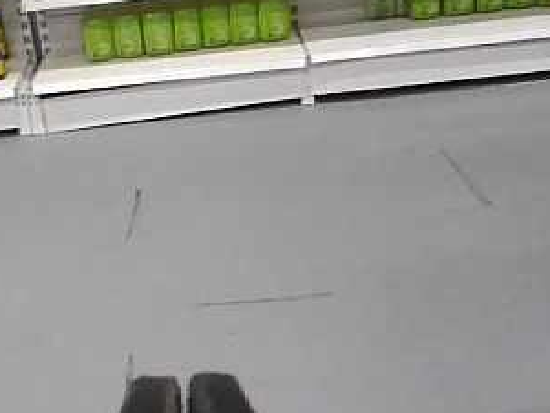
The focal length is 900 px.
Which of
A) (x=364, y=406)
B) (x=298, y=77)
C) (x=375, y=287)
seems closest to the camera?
(x=364, y=406)

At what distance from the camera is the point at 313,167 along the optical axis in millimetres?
2650

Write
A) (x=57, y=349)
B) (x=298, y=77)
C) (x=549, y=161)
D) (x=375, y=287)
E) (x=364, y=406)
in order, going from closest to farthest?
(x=364, y=406) < (x=57, y=349) < (x=375, y=287) < (x=549, y=161) < (x=298, y=77)

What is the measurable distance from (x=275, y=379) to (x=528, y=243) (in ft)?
2.537

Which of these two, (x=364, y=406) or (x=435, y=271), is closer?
(x=364, y=406)

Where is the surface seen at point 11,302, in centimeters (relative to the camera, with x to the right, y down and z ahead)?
(-61.3, 22.4, 205.9)

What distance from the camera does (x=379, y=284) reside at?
2057 millimetres

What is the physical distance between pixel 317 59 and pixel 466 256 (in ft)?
3.814

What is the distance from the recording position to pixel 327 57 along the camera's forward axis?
10.212 ft

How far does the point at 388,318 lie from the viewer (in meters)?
1.924

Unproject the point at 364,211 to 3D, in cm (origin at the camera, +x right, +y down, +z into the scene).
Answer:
(22.9, 1.3, 239.3)

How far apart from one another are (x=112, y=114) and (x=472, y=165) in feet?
3.935

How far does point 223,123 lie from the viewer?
302.7cm

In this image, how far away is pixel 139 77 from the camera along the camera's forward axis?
120.35 inches

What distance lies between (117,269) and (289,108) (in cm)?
114.3

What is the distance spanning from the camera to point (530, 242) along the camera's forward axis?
7.202 ft

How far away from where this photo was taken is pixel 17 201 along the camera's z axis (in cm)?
257.1

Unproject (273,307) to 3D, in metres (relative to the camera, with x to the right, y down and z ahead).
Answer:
(-0.006, 0.222, 1.980)

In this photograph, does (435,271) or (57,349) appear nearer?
(57,349)

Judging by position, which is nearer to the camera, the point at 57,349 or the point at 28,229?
the point at 57,349

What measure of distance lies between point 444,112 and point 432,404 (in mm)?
1502

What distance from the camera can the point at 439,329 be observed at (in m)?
1.881

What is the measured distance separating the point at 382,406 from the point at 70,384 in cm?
59.9
